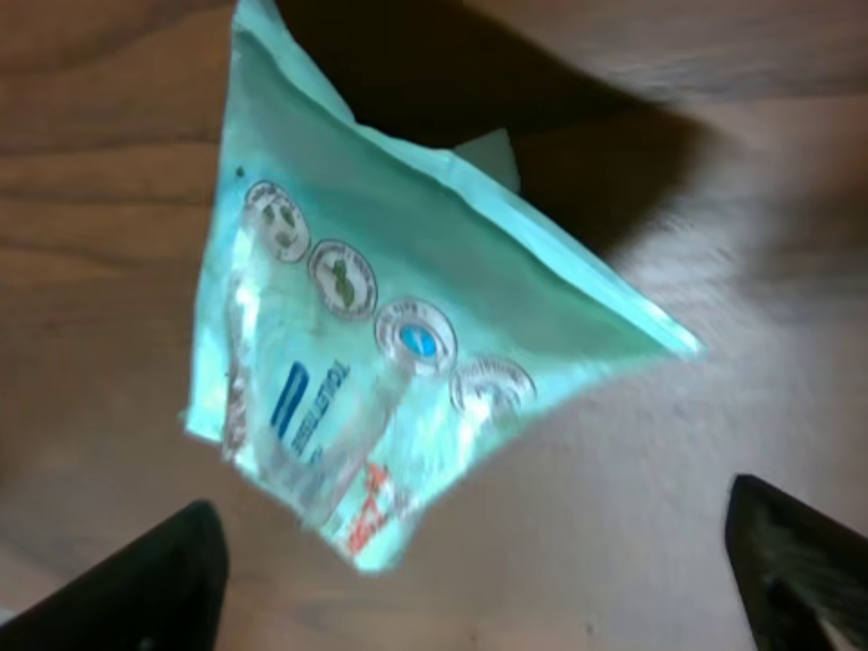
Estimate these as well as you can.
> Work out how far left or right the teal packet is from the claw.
0.6 cm to the left
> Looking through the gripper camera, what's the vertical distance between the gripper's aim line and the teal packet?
3.6 cm up
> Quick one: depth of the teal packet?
8.7 cm
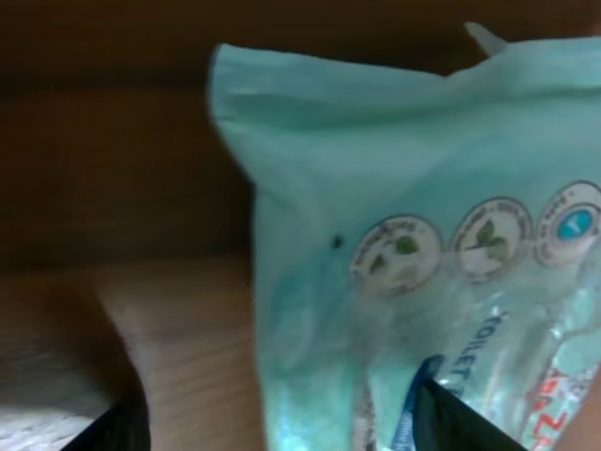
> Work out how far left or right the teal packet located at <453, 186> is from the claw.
3.8 cm to the right
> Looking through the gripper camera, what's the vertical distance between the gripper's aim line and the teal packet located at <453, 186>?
4.5 cm up
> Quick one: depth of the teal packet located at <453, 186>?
9.5 cm
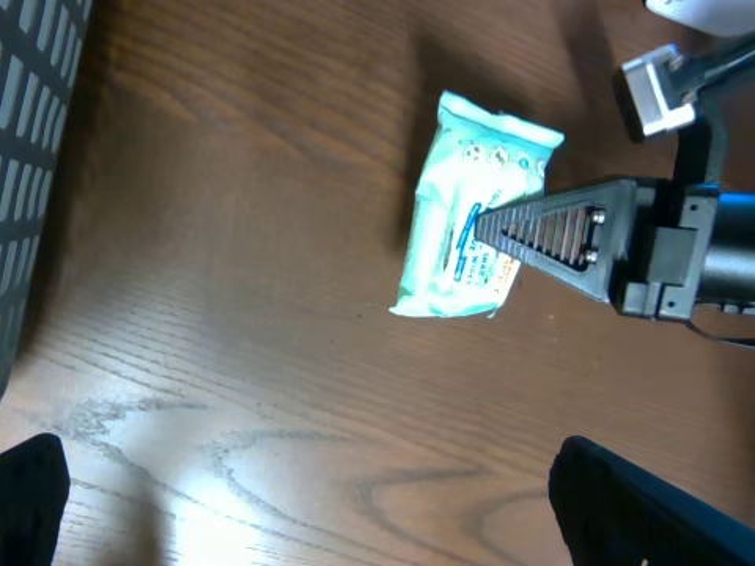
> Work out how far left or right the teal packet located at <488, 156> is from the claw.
10.4 cm to the right
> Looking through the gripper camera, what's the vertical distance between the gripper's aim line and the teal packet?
1.0 cm up
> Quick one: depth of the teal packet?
28.9 cm
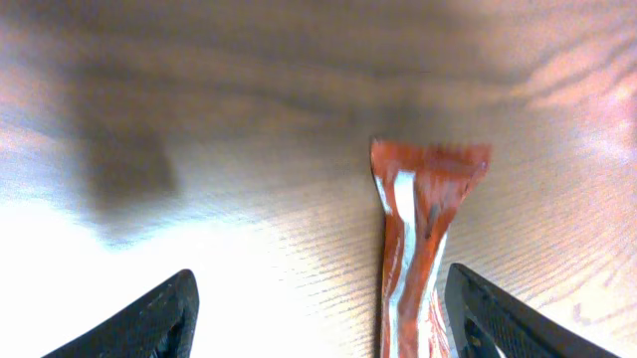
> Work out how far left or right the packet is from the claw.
5.9 cm to the right
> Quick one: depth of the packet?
17.5 cm
